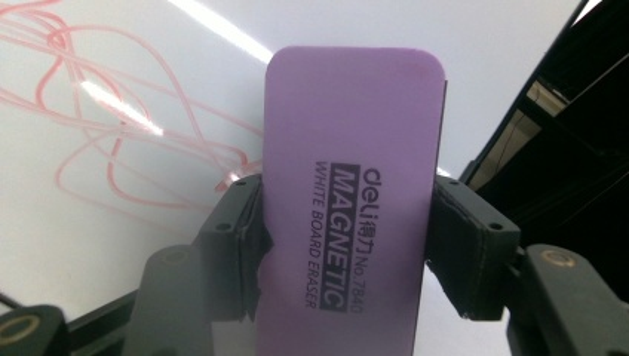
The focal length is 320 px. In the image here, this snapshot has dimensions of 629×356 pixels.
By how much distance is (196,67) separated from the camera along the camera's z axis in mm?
124

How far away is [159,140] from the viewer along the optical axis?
0.123m

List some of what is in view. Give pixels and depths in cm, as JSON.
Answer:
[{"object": "eraser", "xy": [349, 193], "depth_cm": 8.3}]

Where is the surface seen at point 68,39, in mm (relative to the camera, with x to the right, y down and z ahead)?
(-91, -51, 119)

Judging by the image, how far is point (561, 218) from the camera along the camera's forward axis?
1.083m

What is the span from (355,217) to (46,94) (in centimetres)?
12.2

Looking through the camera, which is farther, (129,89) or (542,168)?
(542,168)

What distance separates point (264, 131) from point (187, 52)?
0.063 metres

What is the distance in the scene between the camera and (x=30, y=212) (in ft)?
0.391

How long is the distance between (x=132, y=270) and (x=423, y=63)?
0.408 feet

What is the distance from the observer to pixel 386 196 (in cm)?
8.2

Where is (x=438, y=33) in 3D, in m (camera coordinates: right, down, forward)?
(0.052, -0.061, 0.135)

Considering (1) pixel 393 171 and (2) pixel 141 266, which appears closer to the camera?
(1) pixel 393 171

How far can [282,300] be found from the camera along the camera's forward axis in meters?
0.089

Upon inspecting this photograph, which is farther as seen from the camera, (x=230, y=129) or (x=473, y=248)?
(x=230, y=129)

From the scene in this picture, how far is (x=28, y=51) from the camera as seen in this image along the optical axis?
11.7 cm

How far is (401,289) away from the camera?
0.085 m

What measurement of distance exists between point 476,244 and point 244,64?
0.338ft
